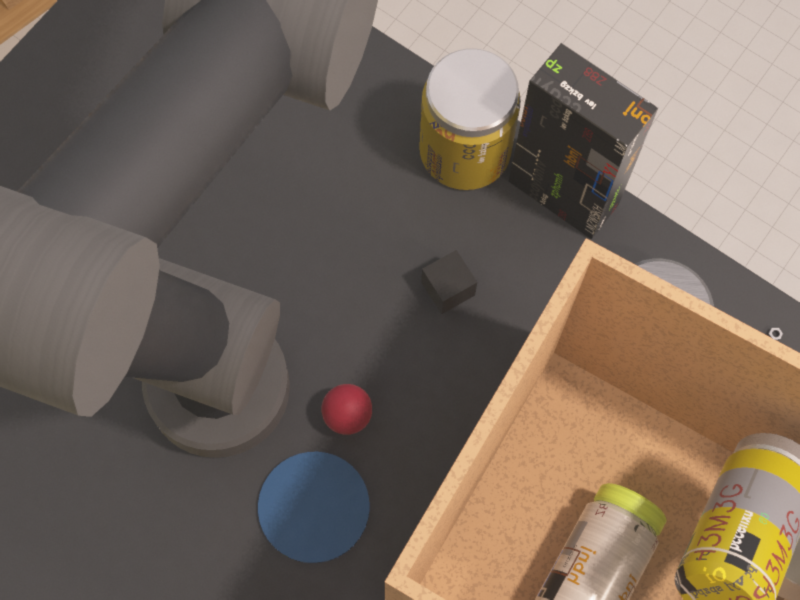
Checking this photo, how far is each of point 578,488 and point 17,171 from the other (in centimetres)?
53.9

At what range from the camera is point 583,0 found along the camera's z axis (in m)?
2.227

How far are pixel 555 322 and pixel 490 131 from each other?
21.6 cm

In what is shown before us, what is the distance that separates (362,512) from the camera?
1.039m

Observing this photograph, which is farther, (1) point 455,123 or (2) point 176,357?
(1) point 455,123

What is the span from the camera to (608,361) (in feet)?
3.388

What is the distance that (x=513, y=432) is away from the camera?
106.2 cm

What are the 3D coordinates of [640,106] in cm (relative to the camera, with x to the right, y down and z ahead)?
(17.3, -13.9, 96.1)

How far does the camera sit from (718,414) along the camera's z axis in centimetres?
100.3

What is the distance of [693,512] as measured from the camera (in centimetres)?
104.2

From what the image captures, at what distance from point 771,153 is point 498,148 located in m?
1.193

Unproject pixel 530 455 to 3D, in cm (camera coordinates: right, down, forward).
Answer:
(10.3, 12.3, 105.6)

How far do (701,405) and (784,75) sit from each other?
132.1cm

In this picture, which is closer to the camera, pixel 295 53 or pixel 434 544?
pixel 295 53

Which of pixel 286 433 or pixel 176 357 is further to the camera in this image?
pixel 286 433

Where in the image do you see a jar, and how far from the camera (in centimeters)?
(469, 118), 103.1 centimeters

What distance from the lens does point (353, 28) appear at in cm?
72.3

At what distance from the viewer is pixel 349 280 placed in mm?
1106
